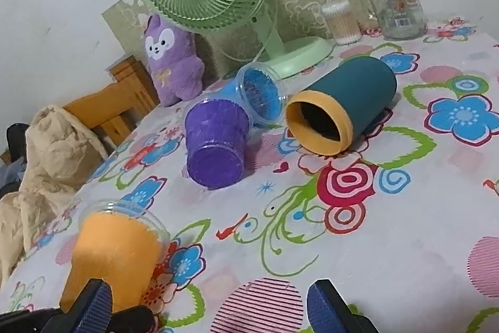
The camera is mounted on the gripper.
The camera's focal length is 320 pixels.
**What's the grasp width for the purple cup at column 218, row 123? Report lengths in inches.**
2.3

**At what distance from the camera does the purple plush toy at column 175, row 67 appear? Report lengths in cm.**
62.5

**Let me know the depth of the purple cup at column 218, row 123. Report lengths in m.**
0.296

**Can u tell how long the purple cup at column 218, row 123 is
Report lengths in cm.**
9.4

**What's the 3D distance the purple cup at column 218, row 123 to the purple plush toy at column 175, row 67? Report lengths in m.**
0.397

